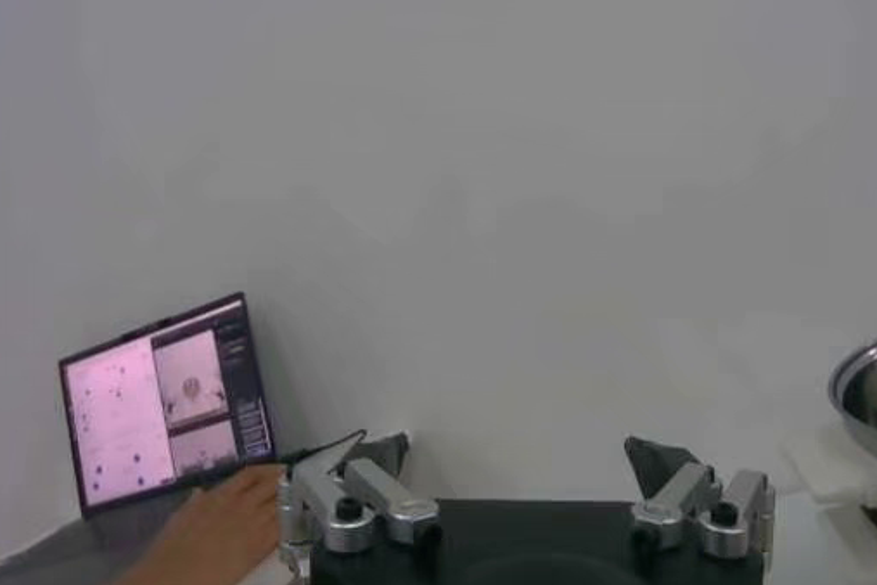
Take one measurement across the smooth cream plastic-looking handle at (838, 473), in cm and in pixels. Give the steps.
Physical span ~ 4.4 cm
Edges: (809, 492), (869, 454)
Span in the image = sqrt((869 - 809)**2 + (492 - 454)**2) = 71 px
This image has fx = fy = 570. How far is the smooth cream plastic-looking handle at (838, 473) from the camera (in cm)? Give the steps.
Distance = focal length * physical span / span in the image = 570 * 4.4 / 71 = 35.3 cm
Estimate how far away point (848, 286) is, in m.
0.633
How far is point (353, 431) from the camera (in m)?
0.802
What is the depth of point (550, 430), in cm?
73.6
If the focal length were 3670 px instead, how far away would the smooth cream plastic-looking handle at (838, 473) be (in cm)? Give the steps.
Distance = focal length * physical span / span in the image = 3670 * 4.4 / 71 = 227.4 cm
